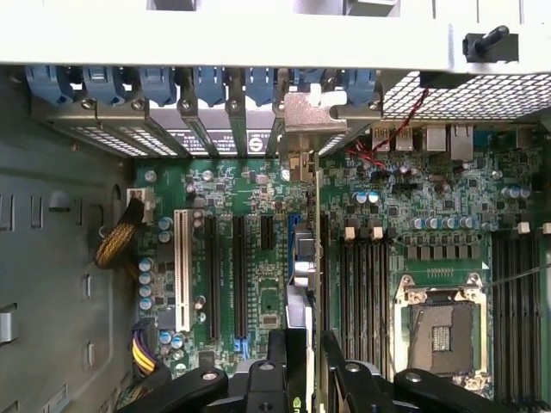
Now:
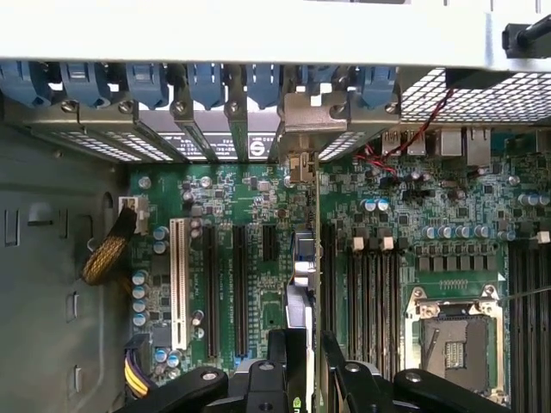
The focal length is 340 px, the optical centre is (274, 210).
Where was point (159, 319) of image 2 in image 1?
[164, 304]
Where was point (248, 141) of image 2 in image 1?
[247, 137]
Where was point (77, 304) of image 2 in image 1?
[90, 285]
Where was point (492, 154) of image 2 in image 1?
[476, 150]
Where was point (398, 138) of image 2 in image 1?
[387, 134]
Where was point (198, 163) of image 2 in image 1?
[200, 158]
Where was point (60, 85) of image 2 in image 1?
[80, 85]
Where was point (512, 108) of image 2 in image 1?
[490, 107]
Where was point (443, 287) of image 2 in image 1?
[431, 275]
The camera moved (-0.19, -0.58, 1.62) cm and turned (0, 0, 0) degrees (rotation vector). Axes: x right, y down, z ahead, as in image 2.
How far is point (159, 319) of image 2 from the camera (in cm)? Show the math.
Match in image 1: (164, 304)
Lens distortion: small
Without the rotation = (164, 304) rotated by (0, 0, 0) degrees = (164, 304)
Shift in y = 304 − 319 = -15 px
Pixels from centre = 304 − 210 = 94 px
Depth = (focal length × move down − pixels from centre × move ahead) ÷ shift = (340 × (-0.58) − 94 × 1.62) ÷ (-15) = (-197.2 − 152.28) ÷ (-15) = -349.48 ÷ (-15) = 23.3 cm
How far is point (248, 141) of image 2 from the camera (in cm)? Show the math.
Match in image 1: (247, 137)
Lens distortion: small
Without the rotation = (247, 137) rotated by (0, 0, 0) degrees = (247, 137)
Shift in y = 137 − 141 = -4 px, too small to triangulate
Depth by eye ≈ 17.4 cm
